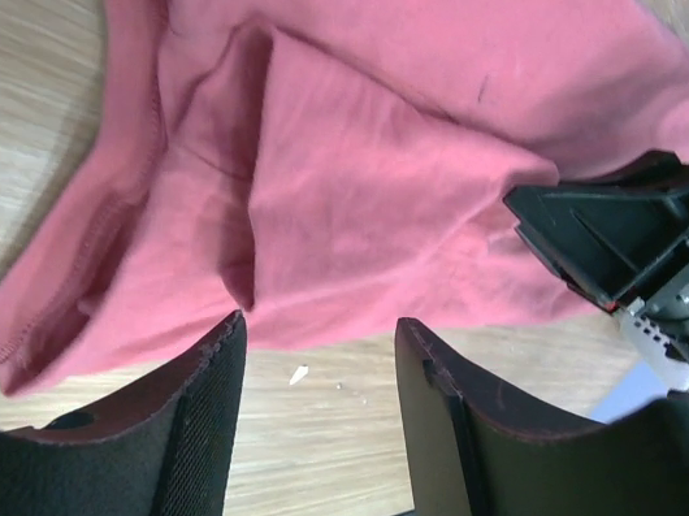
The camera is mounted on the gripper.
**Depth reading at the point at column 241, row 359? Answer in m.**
0.135

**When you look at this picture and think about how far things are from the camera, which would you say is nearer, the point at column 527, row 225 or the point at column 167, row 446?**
point at column 167, row 446

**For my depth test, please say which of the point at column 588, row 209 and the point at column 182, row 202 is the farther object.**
point at column 588, row 209

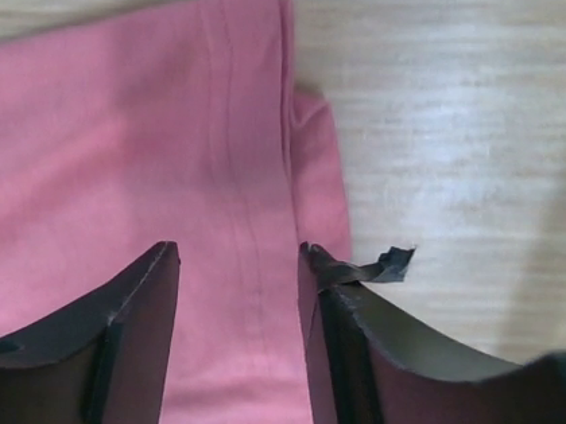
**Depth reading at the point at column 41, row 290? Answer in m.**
0.189

